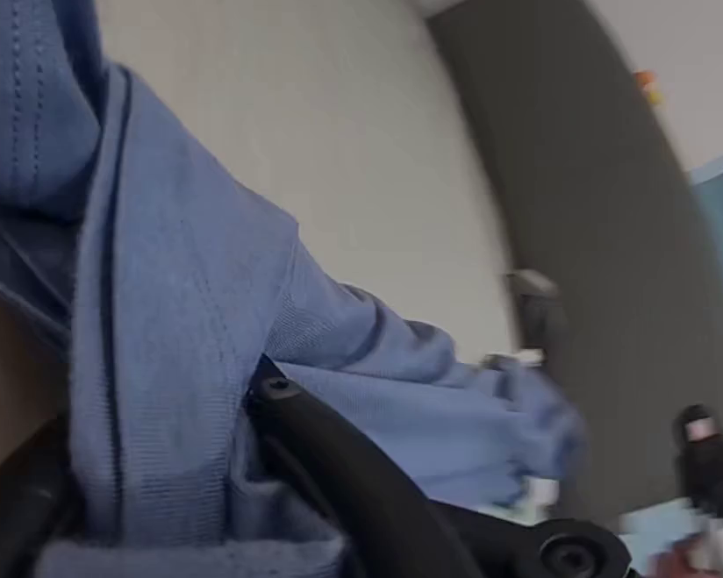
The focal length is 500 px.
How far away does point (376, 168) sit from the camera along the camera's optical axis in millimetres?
362

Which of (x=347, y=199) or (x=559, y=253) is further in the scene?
(x=559, y=253)

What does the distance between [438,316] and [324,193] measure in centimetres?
20.6

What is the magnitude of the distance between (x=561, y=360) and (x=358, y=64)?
0.882m

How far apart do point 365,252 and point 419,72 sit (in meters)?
0.586

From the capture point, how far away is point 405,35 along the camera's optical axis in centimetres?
77.7

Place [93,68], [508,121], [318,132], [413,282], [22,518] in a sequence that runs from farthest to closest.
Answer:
[508,121]
[413,282]
[318,132]
[93,68]
[22,518]

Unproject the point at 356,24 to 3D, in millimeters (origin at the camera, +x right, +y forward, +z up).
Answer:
(6, 442, 252)

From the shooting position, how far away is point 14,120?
0.211 ft

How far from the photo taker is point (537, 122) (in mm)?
1255

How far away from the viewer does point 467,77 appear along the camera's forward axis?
4.550 ft

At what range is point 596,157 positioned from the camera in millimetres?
1162

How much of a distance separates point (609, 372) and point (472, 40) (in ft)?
3.325

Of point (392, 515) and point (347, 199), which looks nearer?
point (392, 515)

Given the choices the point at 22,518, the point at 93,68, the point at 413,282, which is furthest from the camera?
the point at 413,282

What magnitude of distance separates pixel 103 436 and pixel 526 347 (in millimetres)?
1088

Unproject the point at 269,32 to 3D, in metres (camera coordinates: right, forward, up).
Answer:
(-0.044, 0.236, 0.134)

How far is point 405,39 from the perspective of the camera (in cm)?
76.0

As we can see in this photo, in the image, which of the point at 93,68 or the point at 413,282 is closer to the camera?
the point at 93,68

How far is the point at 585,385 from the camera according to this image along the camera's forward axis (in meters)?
1.037

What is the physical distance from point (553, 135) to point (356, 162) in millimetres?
1081

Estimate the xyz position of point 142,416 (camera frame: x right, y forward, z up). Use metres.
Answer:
(-0.033, 0.074, -0.022)

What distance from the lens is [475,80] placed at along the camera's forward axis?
1370 mm
